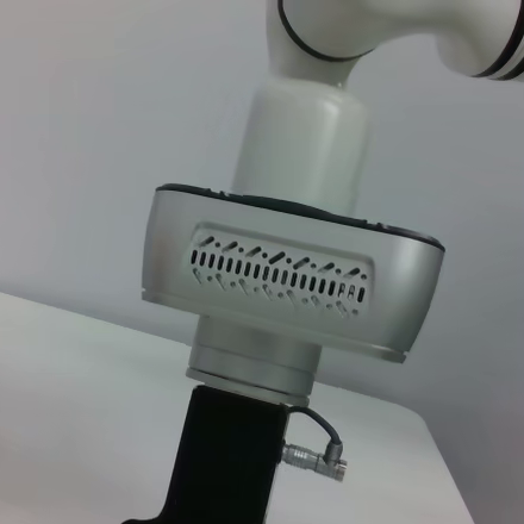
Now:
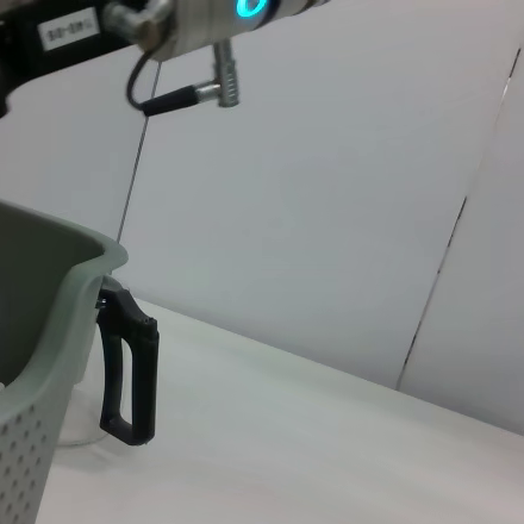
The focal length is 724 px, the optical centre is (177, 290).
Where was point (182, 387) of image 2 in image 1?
[30, 391]
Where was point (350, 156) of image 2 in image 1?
[196, 123]
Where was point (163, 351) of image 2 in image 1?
[6, 349]
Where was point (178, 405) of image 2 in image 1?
[25, 415]
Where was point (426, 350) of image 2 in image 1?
hidden
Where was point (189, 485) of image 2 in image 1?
[42, 517]
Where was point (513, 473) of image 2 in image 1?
[370, 442]
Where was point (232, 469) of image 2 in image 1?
[90, 488]
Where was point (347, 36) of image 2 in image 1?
out of view
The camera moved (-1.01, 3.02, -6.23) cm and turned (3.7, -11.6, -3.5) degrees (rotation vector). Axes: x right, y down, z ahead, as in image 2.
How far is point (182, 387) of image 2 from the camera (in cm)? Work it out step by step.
Match in image 1: (30, 391)
Lens distortion: small
Without the rotation = (30, 391) rotated by (-3.7, 11.6, 3.5) degrees = (171, 432)
Disparity in y = 432 - 387 = 45 px
Pixels from centre = 432 - 290 = 142 px
Depth = (focal length × move down - pixels from centre × move ahead) / disparity = (724 × 3.02 - 142 × (-6.23)) / 45 = (2186.48 - (-884.66)) / 45 = 3071.14 / 45 = 68.2 cm
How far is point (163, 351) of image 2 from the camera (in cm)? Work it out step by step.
Match in image 1: (6, 349)
Lens distortion: small
Without the rotation = (6, 349) rotated by (-3.7, 11.6, 3.5) degrees = (150, 388)
Disparity in y = 388 - 351 = 37 px
Pixels from centre = 388 - 290 = 98 px
Depth = (focal length × move down - pixels from centre × move ahead) / disparity = (724 × 3.02 - 98 × (-6.23)) / 37 = (2186.48 - (-610.54)) / 37 = 2797.02 / 37 = 75.6 cm
